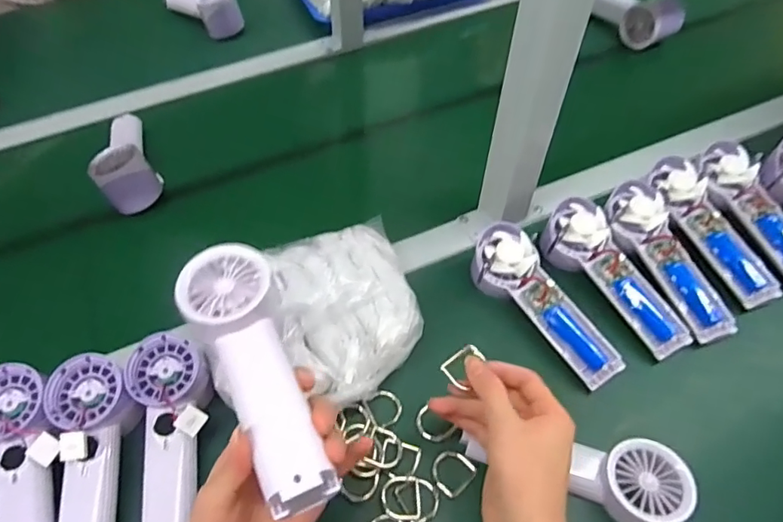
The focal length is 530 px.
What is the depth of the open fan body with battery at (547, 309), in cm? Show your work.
Edge pixels: (482, 234), (600, 387)
True size ≈ 18.9 cm
Size in the image = √((600 − 482)² + (387 − 234)²) = 193 px
Distance = focal length × true size / size in the image = 530 × 18.9 / 193 = 51.9 cm
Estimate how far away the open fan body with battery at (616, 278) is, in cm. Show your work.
Edge pixels: (551, 214), (692, 341)
True size ≈ 19.2 cm
Size in the image = √((692 − 551)² + (341 − 214)²) = 190 px
Distance = focal length × true size / size in the image = 530 × 19.2 / 190 = 53.6 cm
